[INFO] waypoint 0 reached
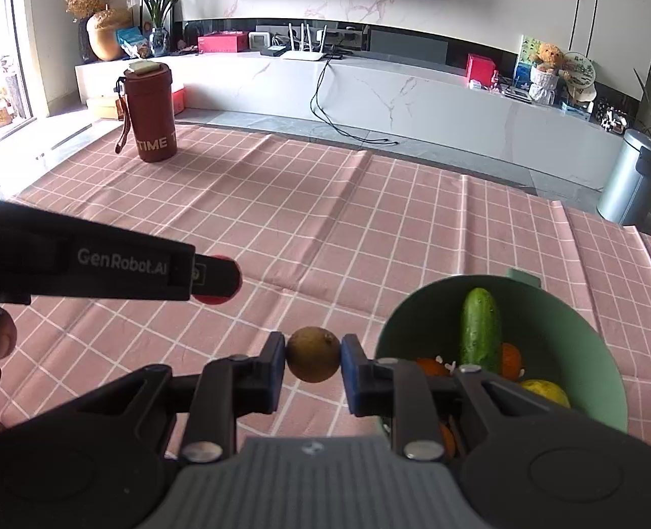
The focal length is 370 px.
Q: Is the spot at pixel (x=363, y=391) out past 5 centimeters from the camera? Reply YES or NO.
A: YES
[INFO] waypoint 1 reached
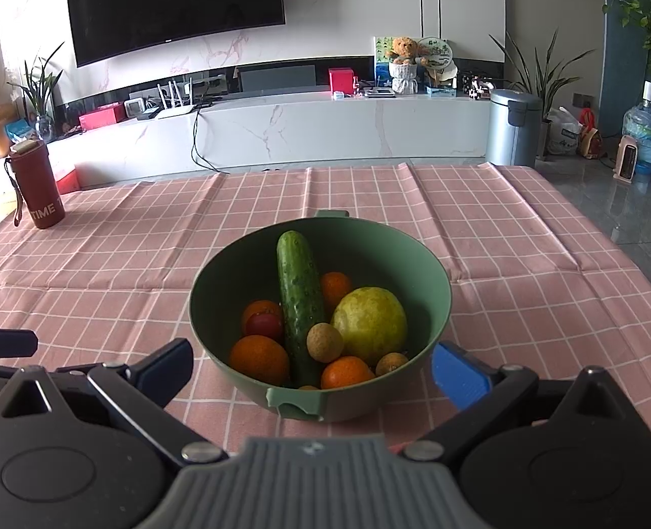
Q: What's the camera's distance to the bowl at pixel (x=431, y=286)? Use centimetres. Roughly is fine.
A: 29
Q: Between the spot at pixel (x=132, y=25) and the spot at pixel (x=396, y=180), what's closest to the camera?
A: spot at pixel (x=396, y=180)
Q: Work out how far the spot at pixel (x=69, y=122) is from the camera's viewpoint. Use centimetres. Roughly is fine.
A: 185
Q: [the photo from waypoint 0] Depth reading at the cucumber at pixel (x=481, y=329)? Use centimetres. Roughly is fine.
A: 25
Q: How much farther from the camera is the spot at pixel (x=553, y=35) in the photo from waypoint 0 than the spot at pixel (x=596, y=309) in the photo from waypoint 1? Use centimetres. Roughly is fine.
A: 98
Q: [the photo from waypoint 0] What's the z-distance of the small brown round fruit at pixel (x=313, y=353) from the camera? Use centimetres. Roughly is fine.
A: 13
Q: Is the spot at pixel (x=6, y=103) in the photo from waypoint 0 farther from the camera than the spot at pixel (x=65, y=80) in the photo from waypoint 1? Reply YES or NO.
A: YES
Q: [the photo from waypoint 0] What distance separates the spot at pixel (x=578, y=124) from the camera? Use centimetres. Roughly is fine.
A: 135
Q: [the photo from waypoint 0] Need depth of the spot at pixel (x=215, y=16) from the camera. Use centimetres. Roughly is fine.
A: 175
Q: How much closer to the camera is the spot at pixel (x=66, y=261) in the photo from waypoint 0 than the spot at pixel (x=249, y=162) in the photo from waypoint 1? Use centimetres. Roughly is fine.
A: 173
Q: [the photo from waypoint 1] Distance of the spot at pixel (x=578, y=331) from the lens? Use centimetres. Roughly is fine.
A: 31
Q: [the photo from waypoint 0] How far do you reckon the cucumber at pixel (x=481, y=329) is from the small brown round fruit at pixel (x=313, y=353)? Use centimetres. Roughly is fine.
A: 17
